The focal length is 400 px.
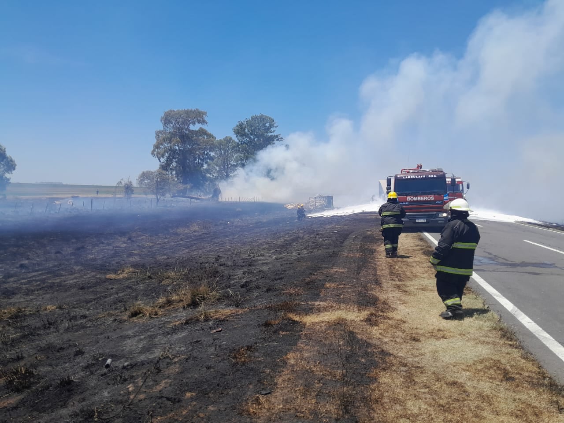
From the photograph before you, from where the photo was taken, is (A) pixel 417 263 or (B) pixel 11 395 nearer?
(B) pixel 11 395

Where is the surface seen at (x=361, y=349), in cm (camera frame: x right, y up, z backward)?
(94, -162, -473)

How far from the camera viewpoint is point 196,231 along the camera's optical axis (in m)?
27.9

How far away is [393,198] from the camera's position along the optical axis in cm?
1141

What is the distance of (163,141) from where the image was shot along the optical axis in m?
57.2

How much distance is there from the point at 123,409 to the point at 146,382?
507 mm

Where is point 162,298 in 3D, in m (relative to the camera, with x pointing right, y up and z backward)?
(-2.42, -1.77, -8.13)

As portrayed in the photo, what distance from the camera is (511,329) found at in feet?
17.8

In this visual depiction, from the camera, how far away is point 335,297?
702 cm

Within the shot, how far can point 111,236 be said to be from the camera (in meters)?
21.6

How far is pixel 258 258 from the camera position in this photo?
43.1ft

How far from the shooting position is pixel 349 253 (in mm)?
11914

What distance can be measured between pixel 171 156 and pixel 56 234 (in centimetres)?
3899

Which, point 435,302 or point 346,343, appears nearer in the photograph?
point 346,343

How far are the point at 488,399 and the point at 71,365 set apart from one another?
16.3 feet

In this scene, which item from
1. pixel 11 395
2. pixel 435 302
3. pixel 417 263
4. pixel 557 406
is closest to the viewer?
pixel 557 406

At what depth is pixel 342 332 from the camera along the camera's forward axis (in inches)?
206

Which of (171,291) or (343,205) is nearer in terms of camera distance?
(171,291)

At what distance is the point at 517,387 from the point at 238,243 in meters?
16.2

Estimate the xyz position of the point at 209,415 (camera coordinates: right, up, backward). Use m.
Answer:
(-0.63, -1.77, -3.48)

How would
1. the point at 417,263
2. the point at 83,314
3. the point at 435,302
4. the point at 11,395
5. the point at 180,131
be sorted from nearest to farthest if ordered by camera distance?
1. the point at 11,395
2. the point at 435,302
3. the point at 83,314
4. the point at 417,263
5. the point at 180,131

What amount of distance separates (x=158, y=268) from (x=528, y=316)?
10231 millimetres

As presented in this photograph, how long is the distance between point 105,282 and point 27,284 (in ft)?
8.26
